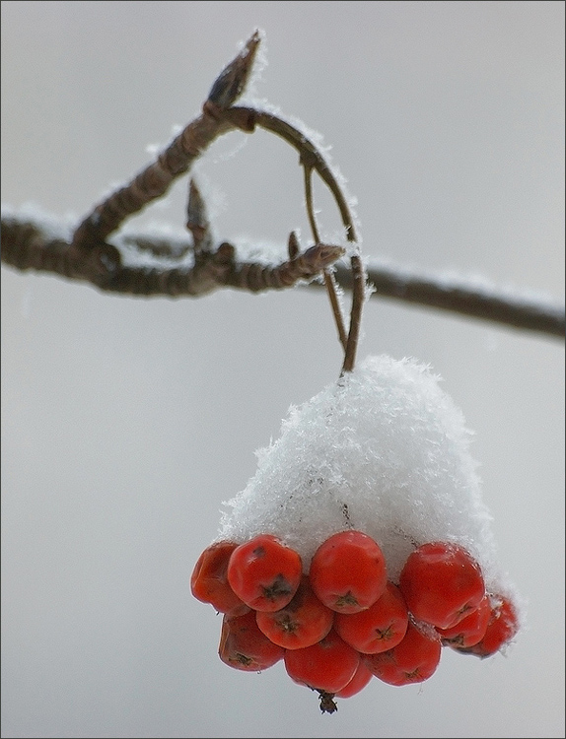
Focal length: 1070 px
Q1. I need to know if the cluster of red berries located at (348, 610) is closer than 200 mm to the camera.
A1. Yes

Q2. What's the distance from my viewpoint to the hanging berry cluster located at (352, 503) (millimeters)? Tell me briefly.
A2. Roughly 113 mm from the viewpoint.

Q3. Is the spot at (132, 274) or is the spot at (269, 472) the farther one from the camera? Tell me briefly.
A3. The spot at (132, 274) sits farther back.

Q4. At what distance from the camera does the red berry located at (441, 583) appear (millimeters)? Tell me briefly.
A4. About 107 mm from the camera.

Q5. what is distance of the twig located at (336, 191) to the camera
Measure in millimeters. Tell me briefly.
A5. 124 mm, roughly.

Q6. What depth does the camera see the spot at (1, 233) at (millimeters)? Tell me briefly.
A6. 168 mm or so.

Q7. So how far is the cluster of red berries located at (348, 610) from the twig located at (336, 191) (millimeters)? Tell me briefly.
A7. About 48 mm apart.

